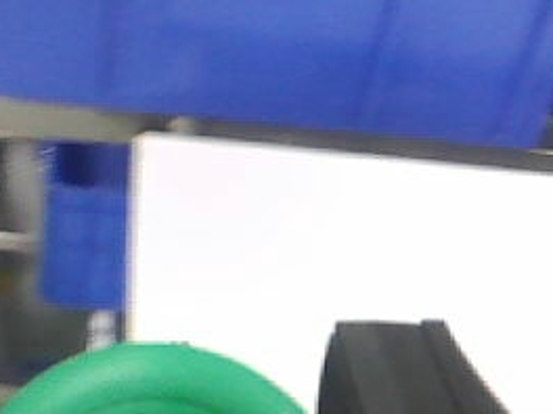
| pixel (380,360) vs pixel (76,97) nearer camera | pixel (380,360) |
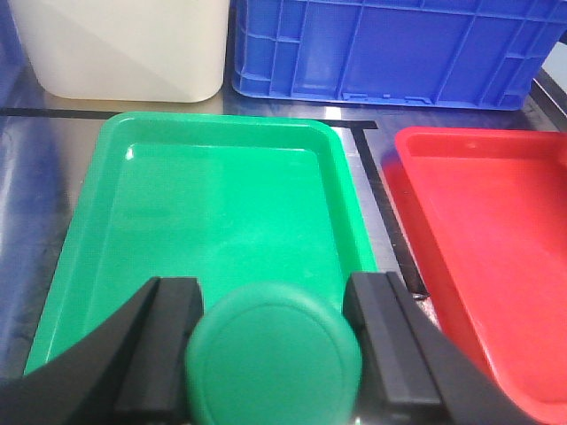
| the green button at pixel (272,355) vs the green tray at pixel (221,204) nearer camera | the green button |
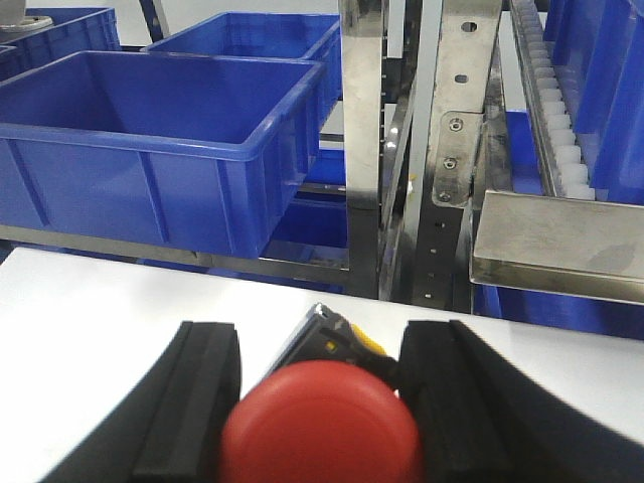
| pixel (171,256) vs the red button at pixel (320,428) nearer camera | the red button at pixel (320,428) |
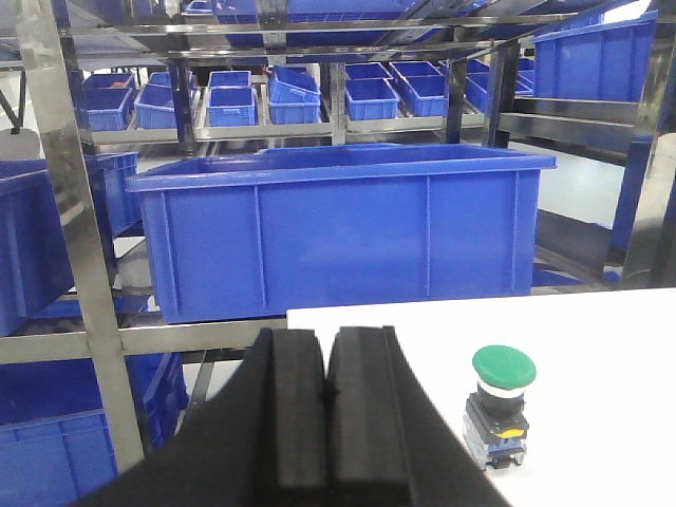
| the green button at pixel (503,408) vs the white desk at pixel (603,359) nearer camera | the green button |
